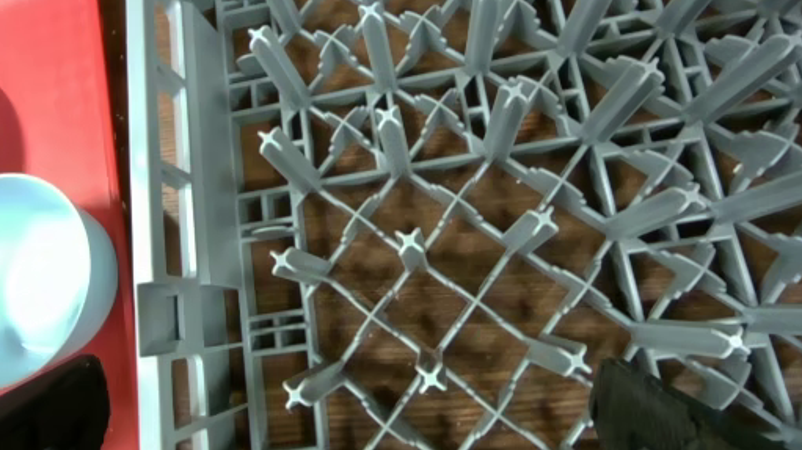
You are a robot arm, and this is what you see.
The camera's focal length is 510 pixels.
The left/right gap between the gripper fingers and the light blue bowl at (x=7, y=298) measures 21.8 cm left.
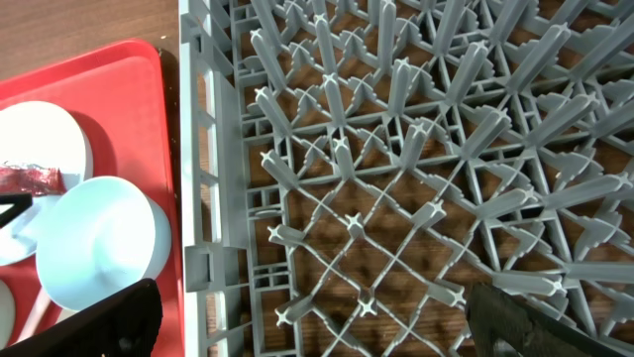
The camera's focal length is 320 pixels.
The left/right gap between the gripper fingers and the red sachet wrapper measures 31.0 cm left.
